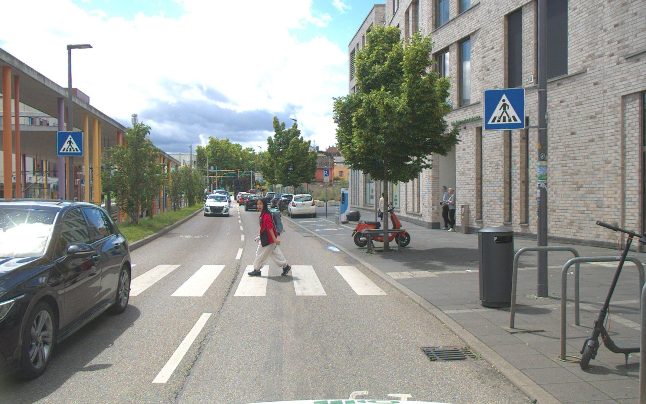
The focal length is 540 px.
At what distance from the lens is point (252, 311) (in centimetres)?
742

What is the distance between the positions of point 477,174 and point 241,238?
9.09 m

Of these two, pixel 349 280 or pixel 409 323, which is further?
pixel 349 280

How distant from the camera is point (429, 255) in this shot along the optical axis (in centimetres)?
1385

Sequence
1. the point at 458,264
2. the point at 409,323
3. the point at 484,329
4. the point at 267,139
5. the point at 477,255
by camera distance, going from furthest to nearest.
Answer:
the point at 267,139, the point at 477,255, the point at 458,264, the point at 409,323, the point at 484,329

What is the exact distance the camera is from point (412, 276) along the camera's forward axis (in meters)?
10.5

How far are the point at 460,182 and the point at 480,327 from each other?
15.2 metres

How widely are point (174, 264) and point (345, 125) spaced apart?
20.6 feet

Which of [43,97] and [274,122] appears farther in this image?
[274,122]

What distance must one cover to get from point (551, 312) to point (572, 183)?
30.3ft

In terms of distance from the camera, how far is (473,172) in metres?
20.2

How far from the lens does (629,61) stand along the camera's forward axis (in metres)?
13.1

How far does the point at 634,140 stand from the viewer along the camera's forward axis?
13.0 meters

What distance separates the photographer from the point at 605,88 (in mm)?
14020

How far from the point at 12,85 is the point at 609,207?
20535mm

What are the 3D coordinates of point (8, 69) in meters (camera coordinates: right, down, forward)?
(-11.93, -4.57, 20.24)

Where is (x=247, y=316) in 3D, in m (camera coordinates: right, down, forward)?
(-1.06, 1.46, 7.09)

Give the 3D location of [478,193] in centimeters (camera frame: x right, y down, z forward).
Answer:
(550, -18, 1996)

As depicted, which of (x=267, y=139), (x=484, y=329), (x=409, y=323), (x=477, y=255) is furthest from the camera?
(x=267, y=139)

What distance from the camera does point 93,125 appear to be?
34.2m

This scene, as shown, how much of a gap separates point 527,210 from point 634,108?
5.10 m

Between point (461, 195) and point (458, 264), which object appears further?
point (461, 195)

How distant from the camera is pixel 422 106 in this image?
13841 millimetres
